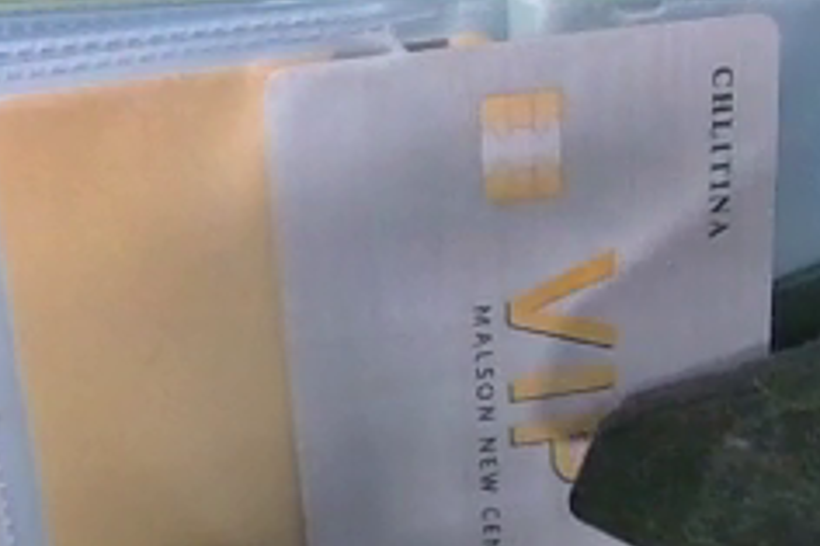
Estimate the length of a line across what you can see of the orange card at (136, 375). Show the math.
Physical size ≈ 2.9 cm
Edges: (20, 391), (282, 357)
Apparent size = √((282 - 20)² + (391 - 357)²) = 264 px
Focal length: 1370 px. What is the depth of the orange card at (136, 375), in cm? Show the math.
Depth = focal length × physical size / apparent size = 1370 × 2.9 / 264 = 15.0 cm
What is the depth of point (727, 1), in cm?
15.6
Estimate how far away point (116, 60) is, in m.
0.140
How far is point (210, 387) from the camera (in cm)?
15.3
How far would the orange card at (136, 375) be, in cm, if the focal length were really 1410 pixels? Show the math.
Depth = focal length × physical size / apparent size = 1410 × 2.9 / 264 = 15.5 cm
